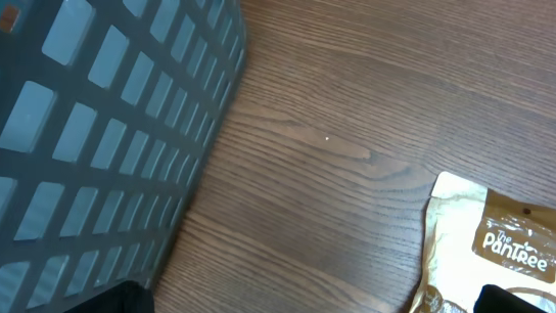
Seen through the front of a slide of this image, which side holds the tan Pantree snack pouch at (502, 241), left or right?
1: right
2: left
1

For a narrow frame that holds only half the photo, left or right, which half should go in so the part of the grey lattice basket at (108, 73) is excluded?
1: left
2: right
2

